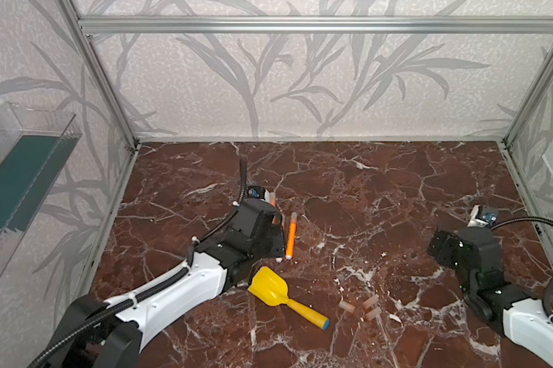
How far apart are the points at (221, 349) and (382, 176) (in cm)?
62.6
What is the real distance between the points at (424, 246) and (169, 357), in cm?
64.4
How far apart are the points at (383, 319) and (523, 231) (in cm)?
45.6
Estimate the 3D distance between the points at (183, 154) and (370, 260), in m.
0.64
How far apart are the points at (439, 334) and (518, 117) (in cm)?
71.2
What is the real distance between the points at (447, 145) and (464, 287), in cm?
63.3
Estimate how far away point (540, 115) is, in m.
1.14
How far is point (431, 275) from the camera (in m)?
0.96
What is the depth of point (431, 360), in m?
0.83
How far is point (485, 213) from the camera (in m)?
0.77
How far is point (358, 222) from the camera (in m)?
1.05
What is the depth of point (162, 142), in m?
1.24
